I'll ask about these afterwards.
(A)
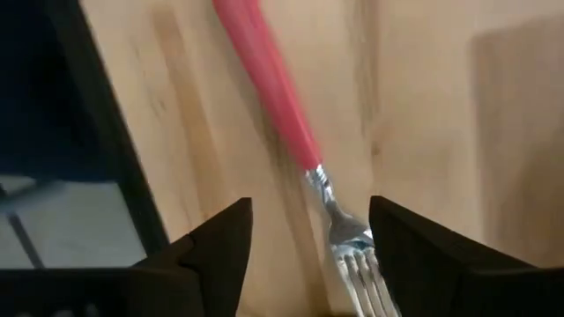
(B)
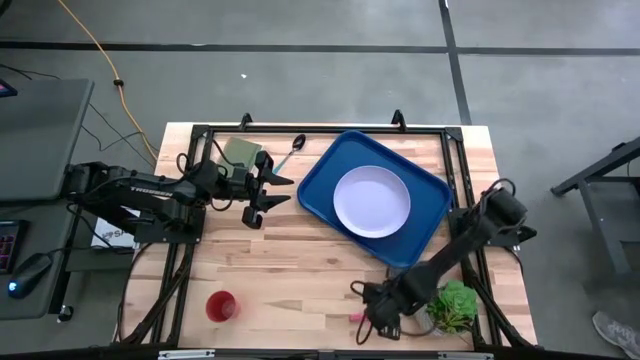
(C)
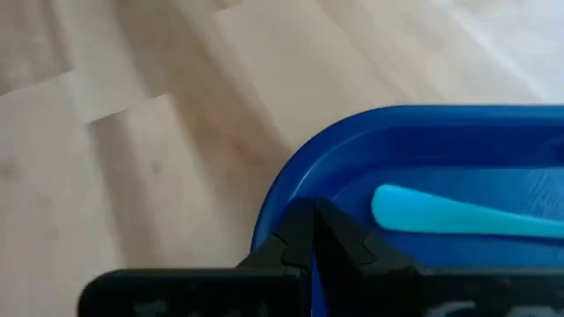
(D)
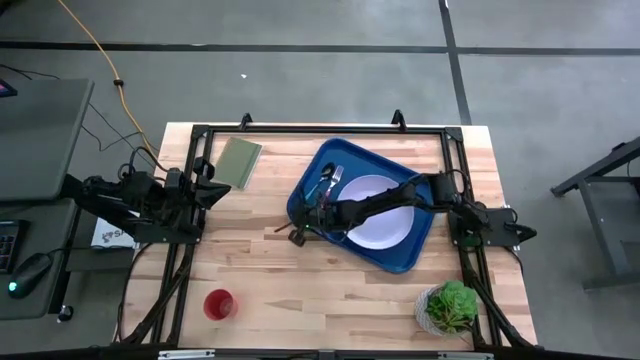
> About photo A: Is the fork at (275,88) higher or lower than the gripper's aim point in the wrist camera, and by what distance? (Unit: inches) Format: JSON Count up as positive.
{"up_in": 1.6}
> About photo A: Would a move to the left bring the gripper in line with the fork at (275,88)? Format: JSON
{"value": true}
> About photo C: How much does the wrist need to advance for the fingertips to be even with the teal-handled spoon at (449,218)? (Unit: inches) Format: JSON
{"value_in": 0.2}
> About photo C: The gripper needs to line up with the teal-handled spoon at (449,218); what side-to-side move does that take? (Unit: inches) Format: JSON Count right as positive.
{"right_in": 2.2}
